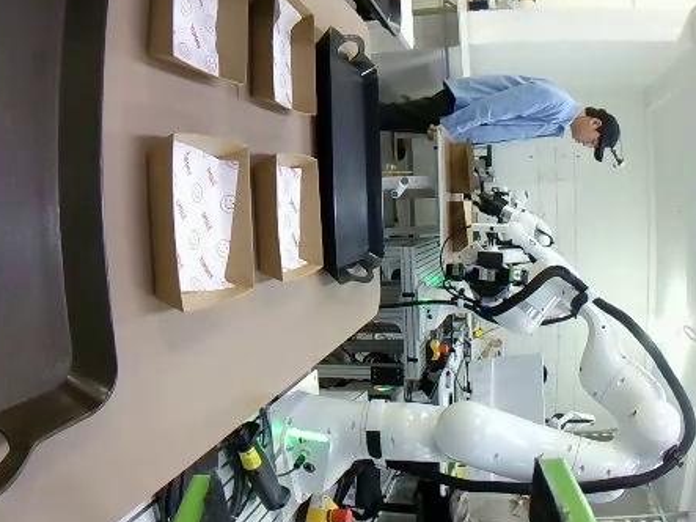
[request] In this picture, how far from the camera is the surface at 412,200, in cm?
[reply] 311.0 cm.
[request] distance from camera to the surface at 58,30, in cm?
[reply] 33.6 cm.
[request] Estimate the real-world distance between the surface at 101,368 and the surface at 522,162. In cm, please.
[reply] 464.9 cm.
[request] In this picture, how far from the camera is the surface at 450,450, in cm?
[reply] 94.0 cm.
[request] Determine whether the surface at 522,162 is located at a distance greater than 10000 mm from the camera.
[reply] No.
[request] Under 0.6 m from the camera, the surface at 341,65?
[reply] No.
